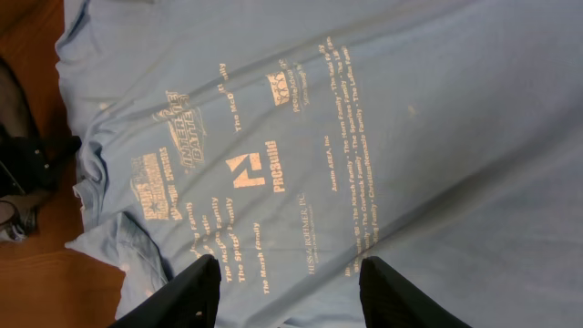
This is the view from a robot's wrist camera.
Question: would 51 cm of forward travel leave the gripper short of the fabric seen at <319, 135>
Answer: no

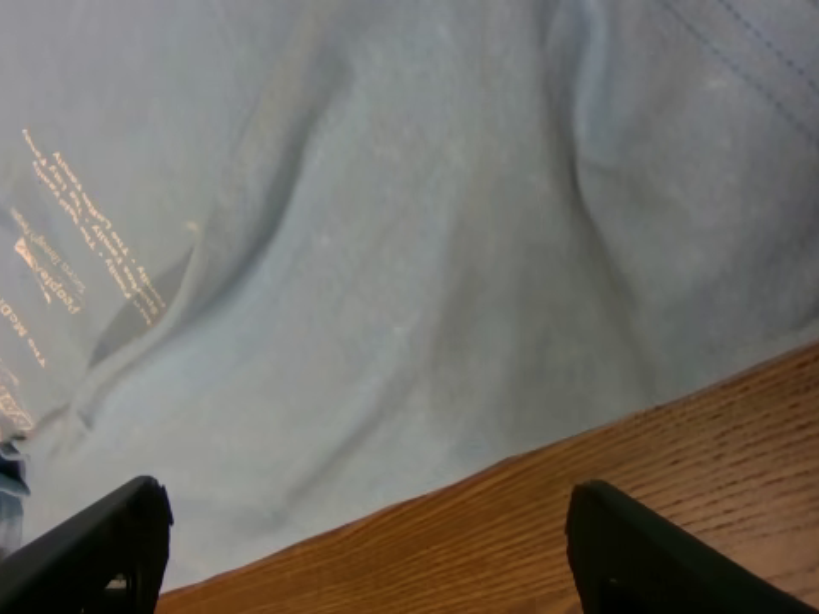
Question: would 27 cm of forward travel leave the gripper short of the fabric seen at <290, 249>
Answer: no

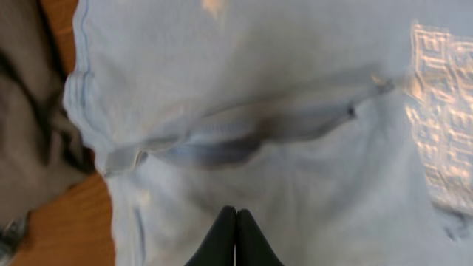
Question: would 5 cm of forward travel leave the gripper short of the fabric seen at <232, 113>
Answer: yes

